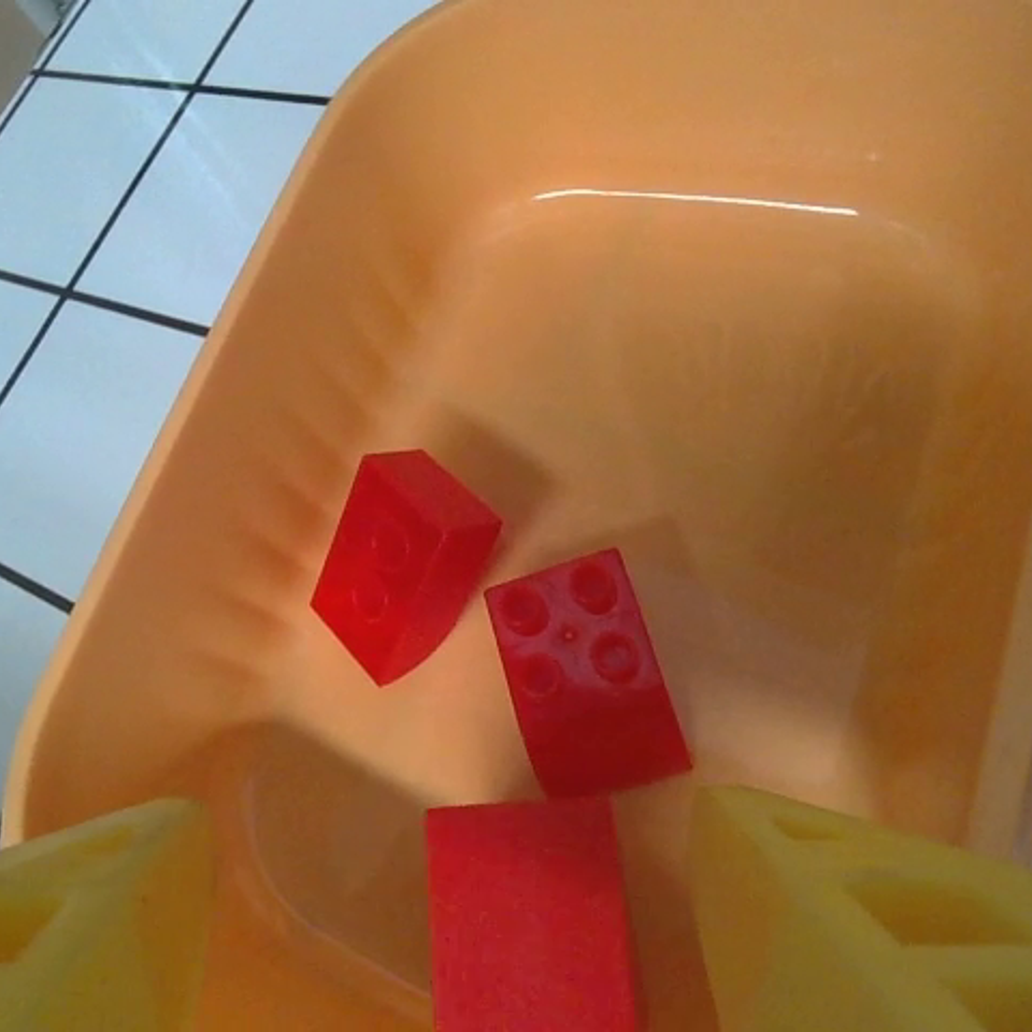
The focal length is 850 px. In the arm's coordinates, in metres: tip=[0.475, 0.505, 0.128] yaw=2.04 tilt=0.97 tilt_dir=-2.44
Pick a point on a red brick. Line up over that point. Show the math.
Red brick: pixel (529, 927)
Where the gripper would land: (572, 880)
Error right in the image: about -0.009 m
Error up in the image: about -0.008 m
Image right, in the arm's axes = (cos(yaw), sin(yaw)) = (cos(2.04), sin(2.04)) = (-0.452, 0.892)
Image up, in the arm's axes = (-sin(yaw), cos(yaw)) = (-0.892, -0.452)
Move = error right * image right + error up * image up = -0.009 * (-0.452, 0.892) + (-0.008) * (-0.892, -0.452) = (0.011, -0.004) m
New position = tip + move = (0.475, 0.505) + (0.011, -0.004) = (0.486, 0.501) m
Distance to move = sqrt(0.011^2 + (-0.004)^2) = 0.012 m
Already lined up (within 0.02 m)? 0.012 < 0.02, so yes
